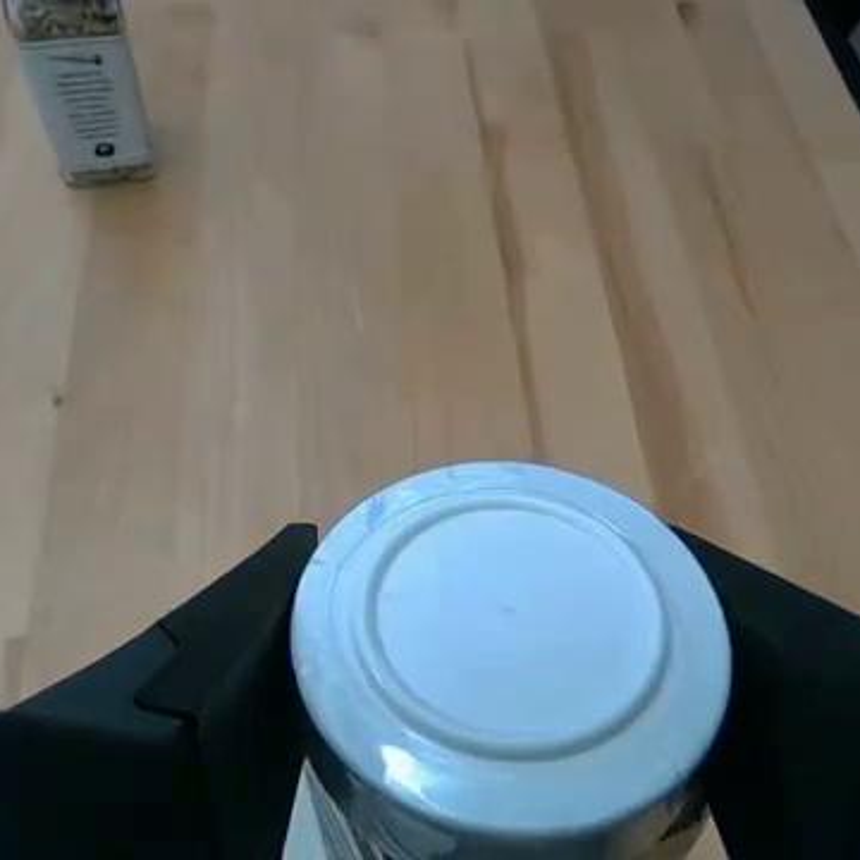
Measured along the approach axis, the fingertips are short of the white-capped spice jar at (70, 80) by 24.0 centimetres.
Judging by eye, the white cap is 7.4 centimetres from the camera.
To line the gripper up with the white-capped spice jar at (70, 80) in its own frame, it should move 14.5 centimetres left and 8.5 centimetres up.
